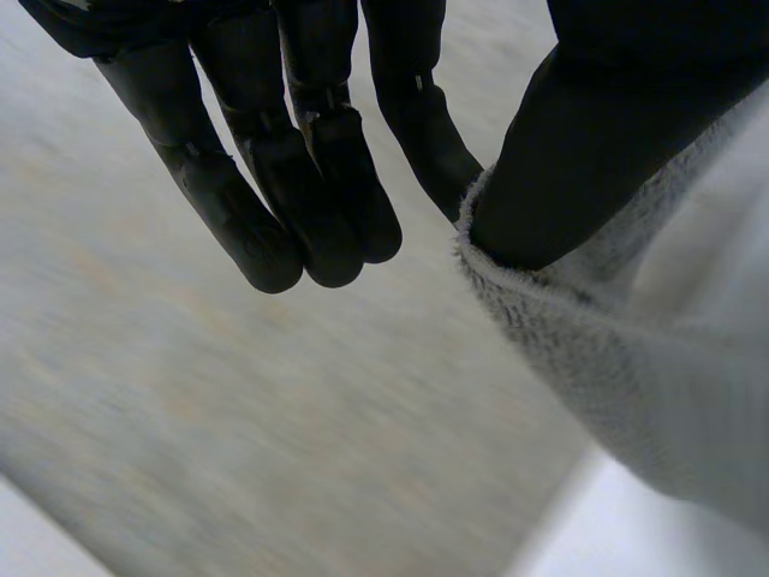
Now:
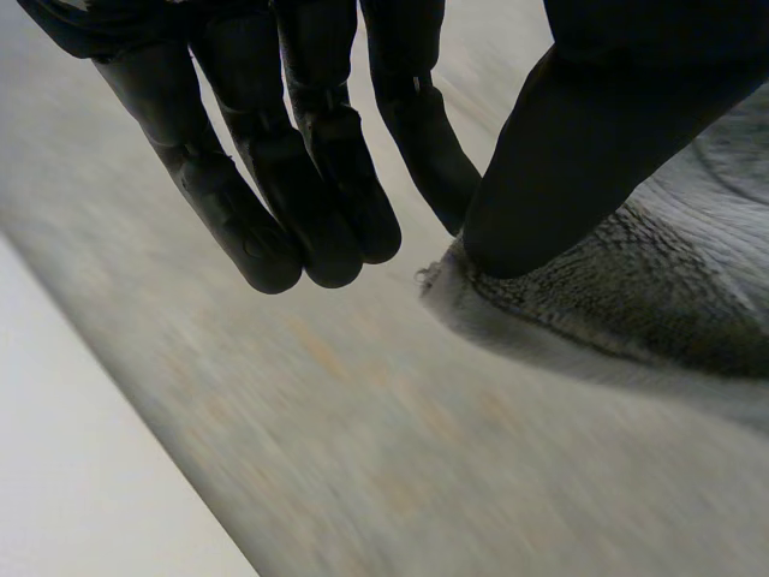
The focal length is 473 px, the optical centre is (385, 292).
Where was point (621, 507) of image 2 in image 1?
[399, 394]
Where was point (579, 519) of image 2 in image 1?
[363, 409]
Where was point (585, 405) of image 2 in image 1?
[363, 306]
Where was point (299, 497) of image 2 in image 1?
[82, 423]
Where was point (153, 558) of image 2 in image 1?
out of view
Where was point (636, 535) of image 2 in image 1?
[412, 416]
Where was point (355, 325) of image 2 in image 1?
[131, 243]
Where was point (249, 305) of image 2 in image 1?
[10, 230]
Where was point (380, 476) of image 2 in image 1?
[168, 391]
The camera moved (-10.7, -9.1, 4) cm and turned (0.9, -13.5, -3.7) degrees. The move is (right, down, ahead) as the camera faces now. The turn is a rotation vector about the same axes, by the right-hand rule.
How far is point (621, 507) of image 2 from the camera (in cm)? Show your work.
Match in image 1: (399, 394)
Lens distortion: small
With the camera's turn undone = (399, 394) rotated by (-0.9, 13.5, 3.7) degrees = (506, 410)
Parallax in x = 506 - 621 = -115 px
Pixels from centre = 506 - 385 = 121 px
Depth = (focal length * move right - pixels from centre * move ahead) / parallax = (473 * (-10.7) - 121 * 4) / (-115) = (-5061.1 - 484) / (-115) = -5545.1 / (-115) = 48.2 cm
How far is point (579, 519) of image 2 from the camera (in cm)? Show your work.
Match in image 1: (363, 409)
Lens distortion: small
With the camera's turn undone = (363, 409) rotated by (-0.9, 13.5, 3.7) degrees = (468, 421)
Parallax in x = 468 - 579 = -111 px
Pixels from centre = 468 - 385 = 83 px
Depth = (focal length * move right - pixels from centre * move ahead) / parallax = (473 * (-10.7) - 83 * 4) / (-111) = (-5061.1 - 332) / (-111) = -5393.1 / (-111) = 48.6 cm
